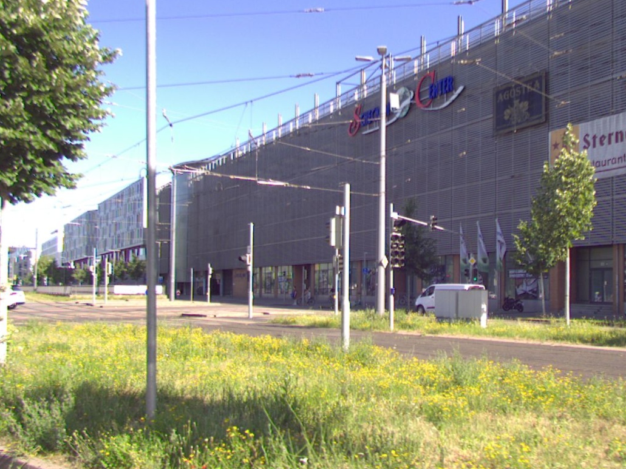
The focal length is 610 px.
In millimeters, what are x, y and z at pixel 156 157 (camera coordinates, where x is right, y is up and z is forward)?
(-1258, 604, 5158)

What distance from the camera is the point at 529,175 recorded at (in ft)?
148

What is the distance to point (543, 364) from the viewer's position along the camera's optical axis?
12.5 meters

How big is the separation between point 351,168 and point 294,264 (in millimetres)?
16135

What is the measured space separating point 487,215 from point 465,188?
3.52 metres

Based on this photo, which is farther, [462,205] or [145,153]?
[462,205]

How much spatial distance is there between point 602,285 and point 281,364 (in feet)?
122

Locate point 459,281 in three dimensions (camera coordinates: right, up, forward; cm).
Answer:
(1288, -402, 5196)

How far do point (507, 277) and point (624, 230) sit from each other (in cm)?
1104

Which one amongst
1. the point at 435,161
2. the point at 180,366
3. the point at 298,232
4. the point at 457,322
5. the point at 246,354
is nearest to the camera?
the point at 180,366

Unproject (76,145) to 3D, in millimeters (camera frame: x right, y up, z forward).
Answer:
(-3740, 1359, 10240)

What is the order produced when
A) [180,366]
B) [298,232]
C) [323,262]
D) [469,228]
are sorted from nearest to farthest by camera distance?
1. [180,366]
2. [469,228]
3. [323,262]
4. [298,232]

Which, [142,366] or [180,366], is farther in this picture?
[180,366]

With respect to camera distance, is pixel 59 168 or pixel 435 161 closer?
pixel 59 168

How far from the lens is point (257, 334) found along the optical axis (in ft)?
75.1

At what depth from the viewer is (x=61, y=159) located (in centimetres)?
1028

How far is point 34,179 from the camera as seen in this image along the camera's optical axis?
30.9 ft

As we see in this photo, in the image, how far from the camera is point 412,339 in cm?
2022

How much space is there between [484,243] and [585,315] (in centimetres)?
1059

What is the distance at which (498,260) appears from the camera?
45.0m

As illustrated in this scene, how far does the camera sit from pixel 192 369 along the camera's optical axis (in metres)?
10.2

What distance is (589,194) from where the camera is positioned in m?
19.4

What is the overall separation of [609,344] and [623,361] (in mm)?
2774
